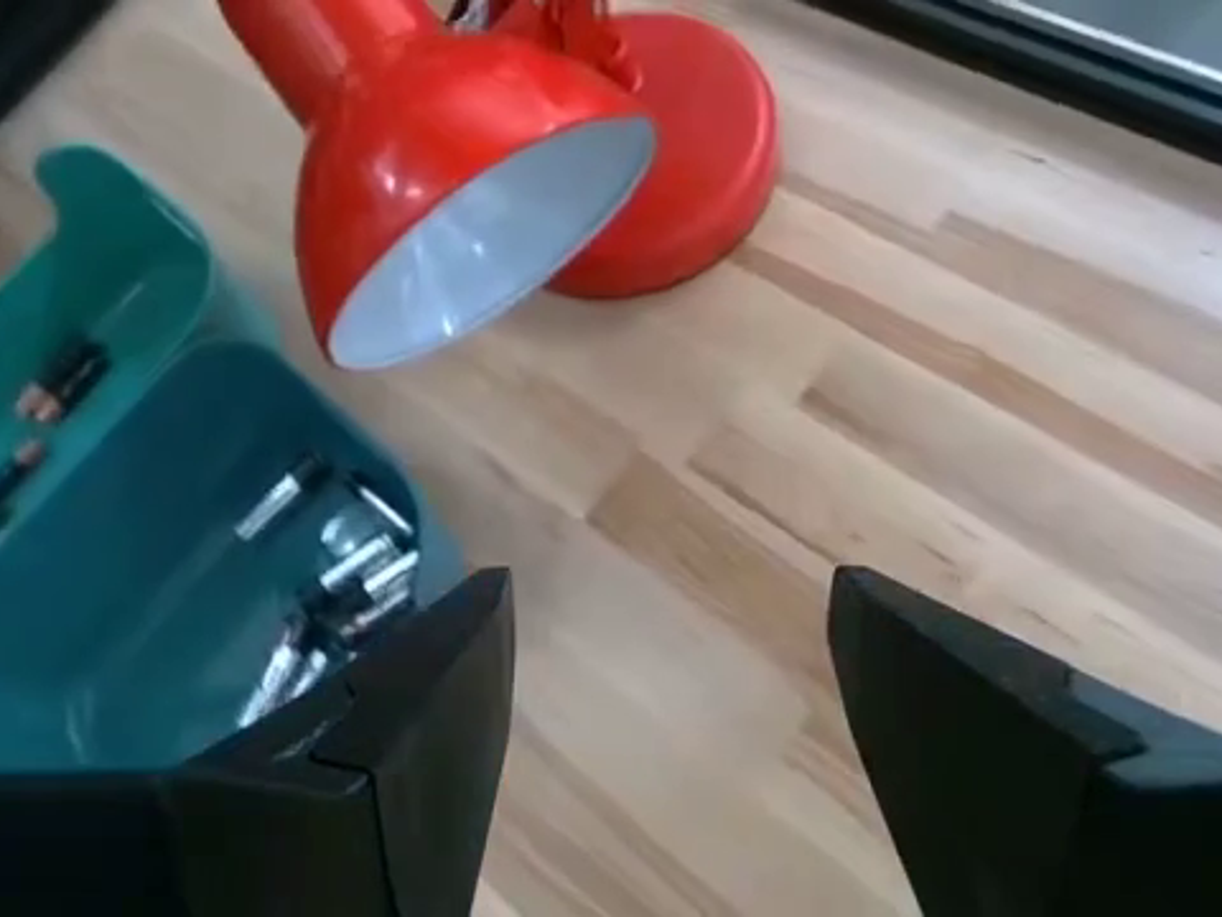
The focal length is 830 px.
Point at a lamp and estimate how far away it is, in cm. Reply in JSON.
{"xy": [479, 143], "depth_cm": 20.4}
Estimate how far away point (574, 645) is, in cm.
33.7
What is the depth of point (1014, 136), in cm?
36.8
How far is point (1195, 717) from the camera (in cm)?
28.4
